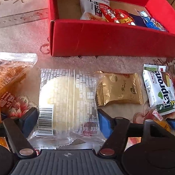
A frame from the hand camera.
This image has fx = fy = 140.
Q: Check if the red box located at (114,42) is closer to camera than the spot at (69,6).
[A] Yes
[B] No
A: A
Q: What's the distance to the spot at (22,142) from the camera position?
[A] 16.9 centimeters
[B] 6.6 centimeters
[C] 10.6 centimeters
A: B
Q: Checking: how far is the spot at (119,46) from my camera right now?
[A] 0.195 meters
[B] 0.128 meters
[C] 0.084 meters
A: A
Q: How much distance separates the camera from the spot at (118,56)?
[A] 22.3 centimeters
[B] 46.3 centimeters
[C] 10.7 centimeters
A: A
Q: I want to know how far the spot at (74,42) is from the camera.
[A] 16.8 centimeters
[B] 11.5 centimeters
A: A
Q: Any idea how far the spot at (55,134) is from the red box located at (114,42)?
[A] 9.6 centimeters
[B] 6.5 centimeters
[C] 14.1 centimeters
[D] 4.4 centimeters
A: C
